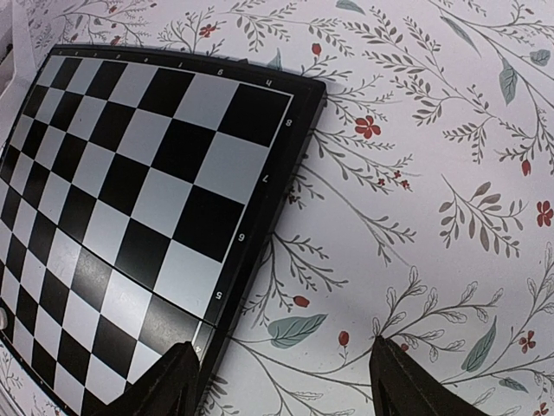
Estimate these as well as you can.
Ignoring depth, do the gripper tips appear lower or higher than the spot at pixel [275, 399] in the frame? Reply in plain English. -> The gripper tips are higher in the frame.
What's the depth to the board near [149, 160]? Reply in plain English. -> 160 millimeters or so.
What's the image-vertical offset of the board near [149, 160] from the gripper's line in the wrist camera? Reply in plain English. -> Around 43 millimeters up, I think.
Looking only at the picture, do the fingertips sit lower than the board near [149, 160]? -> Yes.
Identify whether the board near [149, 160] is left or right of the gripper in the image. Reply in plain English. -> Pretty sure it's left.
